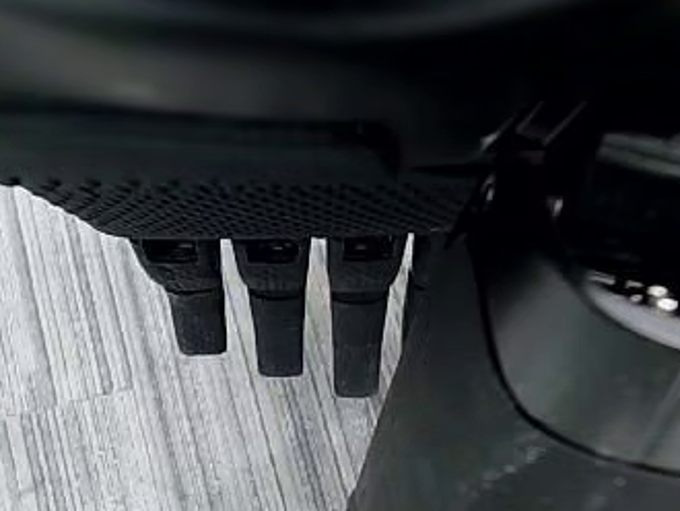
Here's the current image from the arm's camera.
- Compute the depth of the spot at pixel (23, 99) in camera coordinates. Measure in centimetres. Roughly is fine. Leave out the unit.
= 6
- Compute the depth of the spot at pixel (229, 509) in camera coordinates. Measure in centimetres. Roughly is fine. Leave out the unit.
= 58
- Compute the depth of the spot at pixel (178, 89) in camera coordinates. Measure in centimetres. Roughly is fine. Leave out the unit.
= 6
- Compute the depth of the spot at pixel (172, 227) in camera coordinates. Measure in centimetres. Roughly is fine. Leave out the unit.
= 9
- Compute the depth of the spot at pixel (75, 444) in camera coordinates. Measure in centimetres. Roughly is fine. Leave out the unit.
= 59
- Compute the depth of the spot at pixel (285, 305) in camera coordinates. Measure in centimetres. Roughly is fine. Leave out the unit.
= 17
